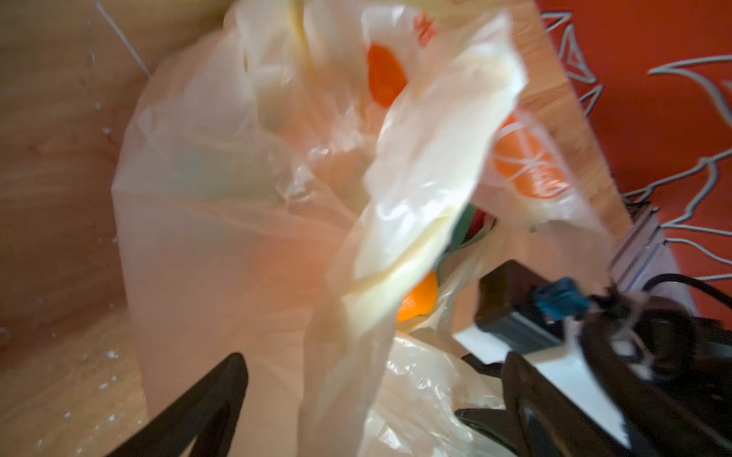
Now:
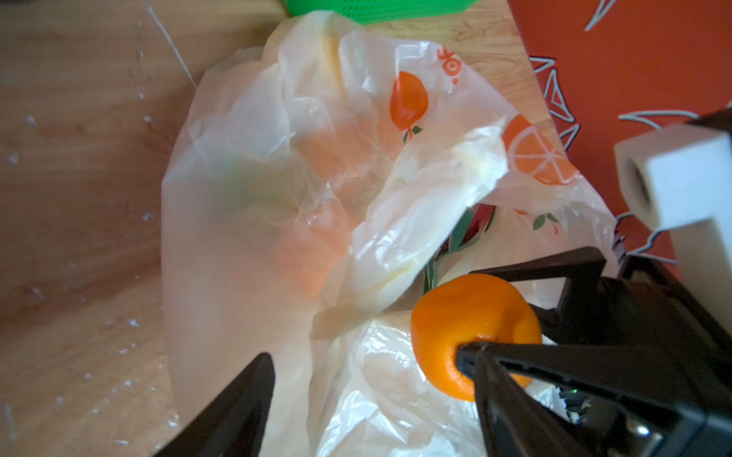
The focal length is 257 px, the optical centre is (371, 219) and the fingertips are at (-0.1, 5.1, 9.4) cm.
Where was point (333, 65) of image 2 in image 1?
[300, 36]
